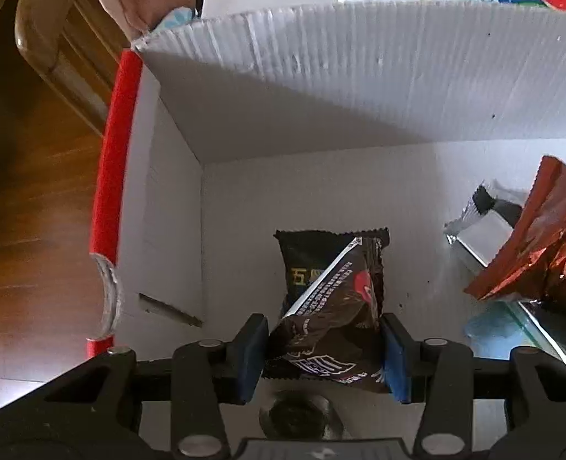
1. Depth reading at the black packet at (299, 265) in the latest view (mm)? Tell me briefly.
Roughly 196 millimeters.
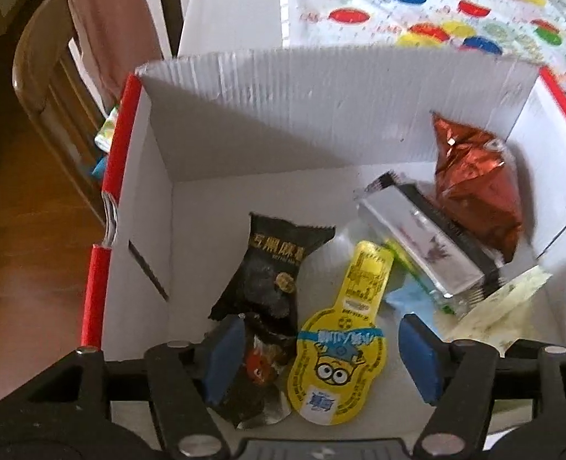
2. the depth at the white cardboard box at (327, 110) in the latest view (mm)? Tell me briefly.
About 271 millimeters.
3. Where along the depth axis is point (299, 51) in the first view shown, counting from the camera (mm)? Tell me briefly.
171 millimeters from the camera.
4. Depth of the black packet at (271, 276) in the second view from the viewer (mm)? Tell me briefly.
241 millimeters.
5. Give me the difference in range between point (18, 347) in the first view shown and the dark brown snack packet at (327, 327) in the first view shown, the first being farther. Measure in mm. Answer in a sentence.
It's 903 millimeters deeper.
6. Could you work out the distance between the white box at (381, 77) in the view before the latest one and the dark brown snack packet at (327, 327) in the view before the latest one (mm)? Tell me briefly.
About 124 millimeters apart.
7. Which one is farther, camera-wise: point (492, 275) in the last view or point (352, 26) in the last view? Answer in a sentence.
Point (352, 26) in the last view is the farther one.
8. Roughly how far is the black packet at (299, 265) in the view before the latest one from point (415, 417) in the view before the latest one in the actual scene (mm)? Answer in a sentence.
I'd say 102 millimeters.
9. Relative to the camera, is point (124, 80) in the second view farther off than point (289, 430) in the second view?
yes
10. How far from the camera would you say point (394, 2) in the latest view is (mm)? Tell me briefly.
Approximately 463 millimeters.
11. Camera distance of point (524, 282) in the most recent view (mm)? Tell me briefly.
Close to 188 millimeters.
